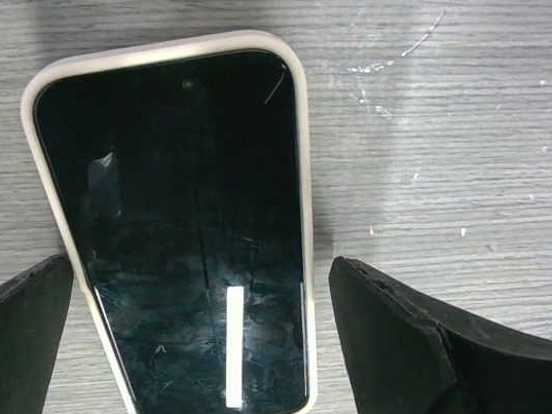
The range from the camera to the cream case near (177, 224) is 133 millimetres.
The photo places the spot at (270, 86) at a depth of 118 millimetres.
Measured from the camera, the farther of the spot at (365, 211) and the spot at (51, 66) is the spot at (365, 211).
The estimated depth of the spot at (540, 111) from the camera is 151 millimetres.
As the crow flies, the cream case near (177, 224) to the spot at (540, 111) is 119 millimetres.
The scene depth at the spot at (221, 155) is 125 millimetres.
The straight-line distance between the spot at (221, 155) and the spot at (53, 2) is 58 millimetres.
